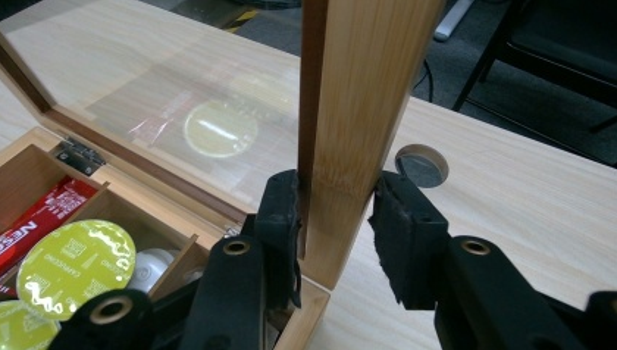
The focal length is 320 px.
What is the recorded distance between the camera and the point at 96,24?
41.3cm

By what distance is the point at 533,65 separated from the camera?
789mm

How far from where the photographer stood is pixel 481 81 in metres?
1.314

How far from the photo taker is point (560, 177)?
0.294 m

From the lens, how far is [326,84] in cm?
7.2

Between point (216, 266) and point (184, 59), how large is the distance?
373 millimetres

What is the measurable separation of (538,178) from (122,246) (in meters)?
0.339

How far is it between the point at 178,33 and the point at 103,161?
268 millimetres

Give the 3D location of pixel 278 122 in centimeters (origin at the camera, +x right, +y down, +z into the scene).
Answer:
(-3.1, -5.3, 32.5)

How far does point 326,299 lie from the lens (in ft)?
0.526

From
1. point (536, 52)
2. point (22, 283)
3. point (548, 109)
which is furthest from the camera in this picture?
point (548, 109)

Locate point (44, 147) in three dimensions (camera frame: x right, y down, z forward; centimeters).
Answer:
(-17.5, -1.8, 20.9)

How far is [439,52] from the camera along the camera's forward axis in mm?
1424

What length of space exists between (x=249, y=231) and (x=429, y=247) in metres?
0.044

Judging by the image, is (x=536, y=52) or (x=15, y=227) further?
(x=536, y=52)

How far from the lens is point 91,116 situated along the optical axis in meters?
0.324

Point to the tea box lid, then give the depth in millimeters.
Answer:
[365,109], 73 millimeters

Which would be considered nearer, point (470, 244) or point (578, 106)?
point (470, 244)
